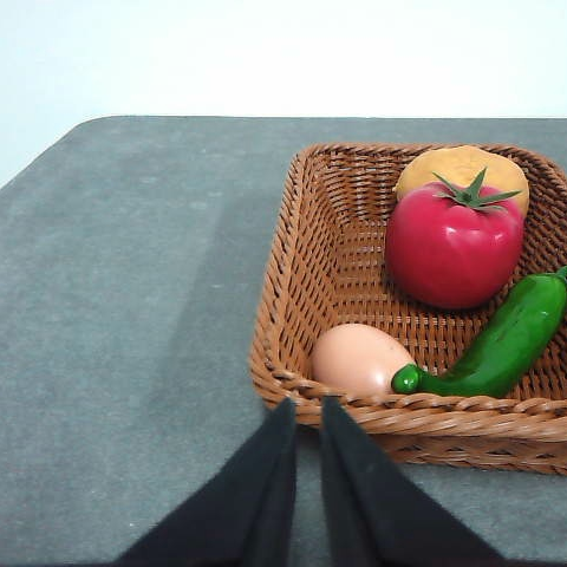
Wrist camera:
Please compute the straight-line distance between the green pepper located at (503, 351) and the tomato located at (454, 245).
6.3 cm
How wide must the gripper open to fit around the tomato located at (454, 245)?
7.8 cm
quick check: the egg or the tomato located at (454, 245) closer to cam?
The egg
